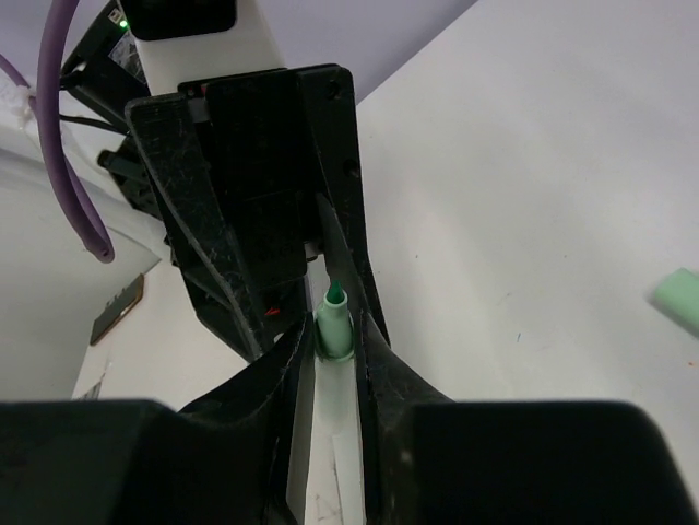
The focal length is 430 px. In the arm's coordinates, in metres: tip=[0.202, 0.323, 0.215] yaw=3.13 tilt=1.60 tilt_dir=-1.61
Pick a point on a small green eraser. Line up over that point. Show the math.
Small green eraser: at (675, 295)
Where the gripper would land: (336, 321)
Error right in the picture ≈ 0.112 m
Error up in the picture ≈ 0.069 m
Picture right, in the arm's axes = (cos(yaw), sin(yaw)) = (cos(3.13), sin(3.13)) = (-1.000, 0.012)
Picture up, in the arm's axes = (-sin(yaw), cos(yaw)) = (-0.012, -1.000)
Move = error right × picture right + error up × picture up = 0.112 × (-1.000, 0.012) + 0.069 × (-0.012, -1.000) = (-0.113, -0.068) m
New position = tip + move = (0.202, 0.323) + (-0.113, -0.068) = (0.089, 0.255) m
Length of the move = √((-0.113)² + (-0.068)²) = 0.132 m
Already lined up (within 0.02 m)? 0.132 ≥ 0.02, so no
